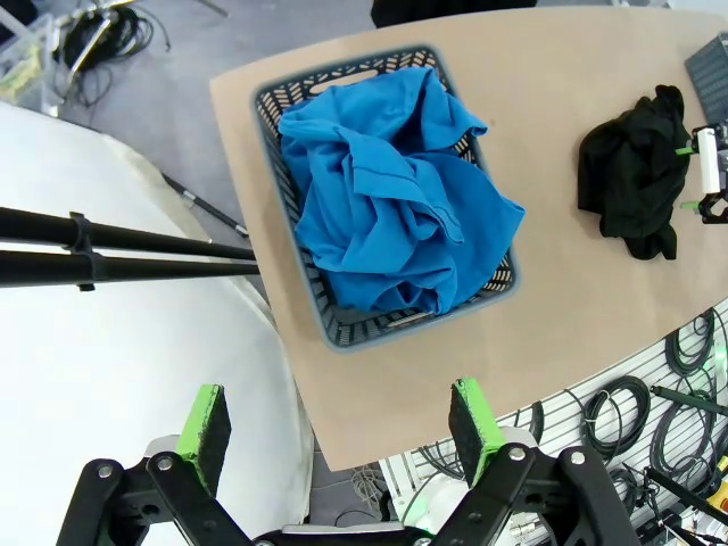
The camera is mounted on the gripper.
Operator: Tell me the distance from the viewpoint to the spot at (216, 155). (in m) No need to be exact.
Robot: About 1.42 m from the camera.
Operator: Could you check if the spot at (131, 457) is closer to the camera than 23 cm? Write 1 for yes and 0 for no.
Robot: 0
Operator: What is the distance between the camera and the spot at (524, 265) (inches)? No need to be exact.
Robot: About 22 in from the camera.
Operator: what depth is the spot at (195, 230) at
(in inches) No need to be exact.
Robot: Maybe 56 in.
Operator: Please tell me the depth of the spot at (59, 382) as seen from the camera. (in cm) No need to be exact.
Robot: It's roughly 46 cm from the lens.
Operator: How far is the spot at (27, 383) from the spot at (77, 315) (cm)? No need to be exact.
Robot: 19 cm or so.
